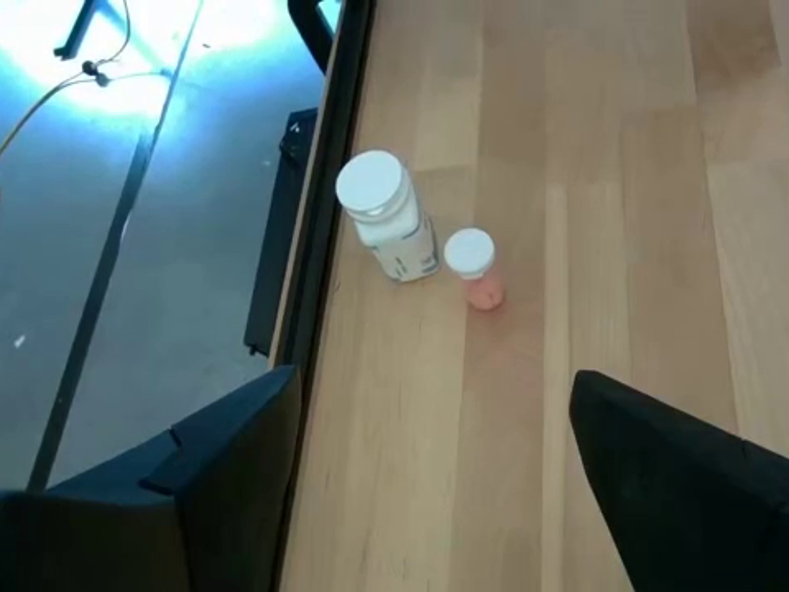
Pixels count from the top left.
(1) I need to know whether the small pink bottle at (470, 245) is less than 11cm from the hand's fingertips. Format: JSON
Solution: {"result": false}
(2) Figure out whether the white bottle at (375, 188) lies left or right of the hand. Format: JSON
Solution: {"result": "left"}
(3) How far in front of the tool tip does the white bottle at (375, 188) sit along the gripper's axis, ignoring sideways offset? I need it in centimetres. Format: JSON
Solution: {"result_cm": 19.6}
